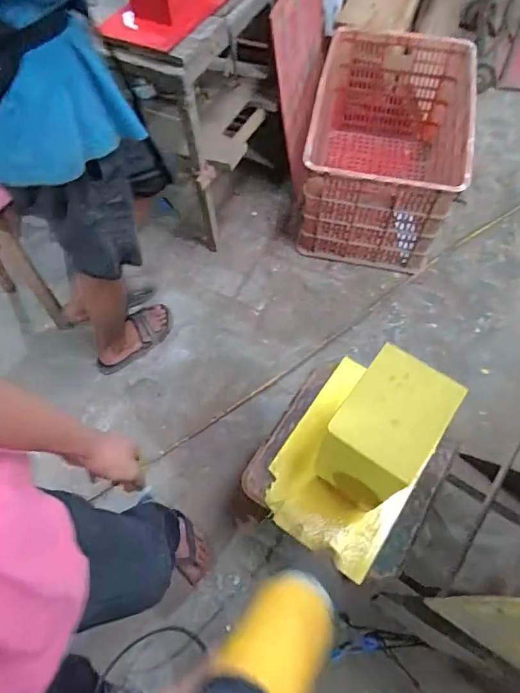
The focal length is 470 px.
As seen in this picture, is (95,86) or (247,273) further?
(247,273)

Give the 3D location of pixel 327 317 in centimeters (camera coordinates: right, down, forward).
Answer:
(21.1, -9.1, 146.8)

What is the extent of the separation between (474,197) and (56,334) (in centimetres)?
148.9

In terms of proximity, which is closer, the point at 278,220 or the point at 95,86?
the point at 95,86

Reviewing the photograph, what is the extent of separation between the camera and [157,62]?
1.063 m

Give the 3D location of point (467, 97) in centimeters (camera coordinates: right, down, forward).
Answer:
(65.5, -78.7, 148.6)

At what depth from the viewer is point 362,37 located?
1.504 m

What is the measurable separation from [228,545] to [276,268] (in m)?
0.868

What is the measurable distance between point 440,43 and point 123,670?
6.371 feet

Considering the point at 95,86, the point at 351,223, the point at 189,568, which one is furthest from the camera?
the point at 351,223

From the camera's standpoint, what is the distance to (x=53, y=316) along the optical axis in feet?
4.761

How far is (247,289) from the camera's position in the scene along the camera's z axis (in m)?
1.507

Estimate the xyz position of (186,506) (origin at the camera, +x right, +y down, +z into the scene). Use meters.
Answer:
(-0.189, 0.408, 1.199)

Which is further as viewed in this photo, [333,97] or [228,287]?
[333,97]

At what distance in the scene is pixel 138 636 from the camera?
1062 millimetres

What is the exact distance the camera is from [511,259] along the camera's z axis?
5.069ft

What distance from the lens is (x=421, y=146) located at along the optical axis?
1.854 meters

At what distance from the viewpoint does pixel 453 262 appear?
1552mm

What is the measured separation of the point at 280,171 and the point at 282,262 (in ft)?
1.117

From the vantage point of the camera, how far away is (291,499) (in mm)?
757

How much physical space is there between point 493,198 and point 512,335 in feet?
1.825

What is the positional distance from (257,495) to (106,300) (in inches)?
31.64

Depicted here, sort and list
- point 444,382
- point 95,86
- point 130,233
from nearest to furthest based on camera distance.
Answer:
point 444,382 → point 95,86 → point 130,233
